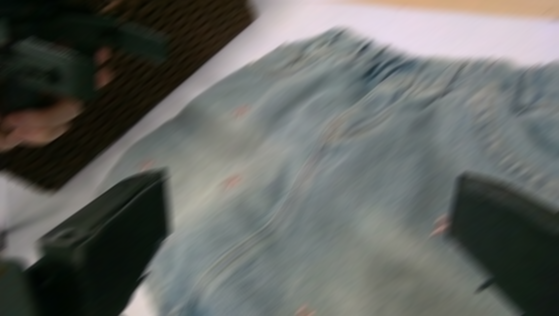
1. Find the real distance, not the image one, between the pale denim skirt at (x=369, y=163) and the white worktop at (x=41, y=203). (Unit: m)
0.396
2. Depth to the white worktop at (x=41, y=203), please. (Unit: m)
0.355
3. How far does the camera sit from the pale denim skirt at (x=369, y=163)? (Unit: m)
0.191
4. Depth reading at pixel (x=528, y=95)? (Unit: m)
0.187
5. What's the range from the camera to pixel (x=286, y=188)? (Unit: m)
0.219
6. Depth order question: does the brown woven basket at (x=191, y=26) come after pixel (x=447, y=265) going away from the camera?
yes
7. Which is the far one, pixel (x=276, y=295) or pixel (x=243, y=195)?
pixel (x=243, y=195)
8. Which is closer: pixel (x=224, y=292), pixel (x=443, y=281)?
pixel (x=443, y=281)
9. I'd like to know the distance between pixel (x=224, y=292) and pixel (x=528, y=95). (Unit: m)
0.235
